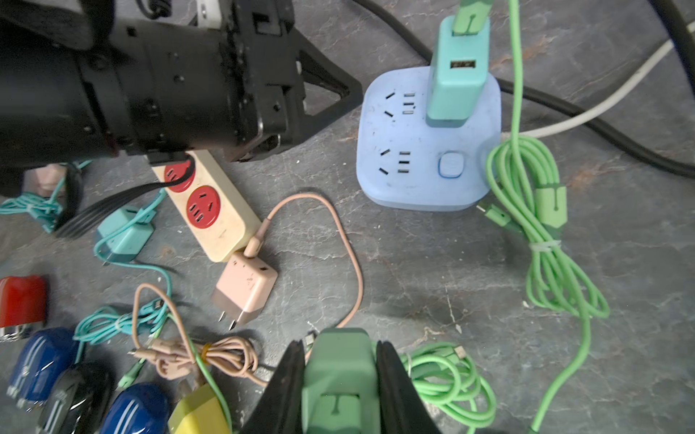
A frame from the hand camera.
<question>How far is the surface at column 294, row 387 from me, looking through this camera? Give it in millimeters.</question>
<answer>72mm.</answer>
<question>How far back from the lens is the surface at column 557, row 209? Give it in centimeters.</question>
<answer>Roughly 14.2cm.</answer>
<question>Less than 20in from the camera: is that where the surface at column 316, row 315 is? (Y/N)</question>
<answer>Y.</answer>
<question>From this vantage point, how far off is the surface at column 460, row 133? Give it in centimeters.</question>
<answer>Looks like 17.0cm.</answer>
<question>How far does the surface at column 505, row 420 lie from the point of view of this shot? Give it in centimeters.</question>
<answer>It's about 17.0cm away.</answer>
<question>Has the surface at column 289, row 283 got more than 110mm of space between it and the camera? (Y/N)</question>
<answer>Y.</answer>
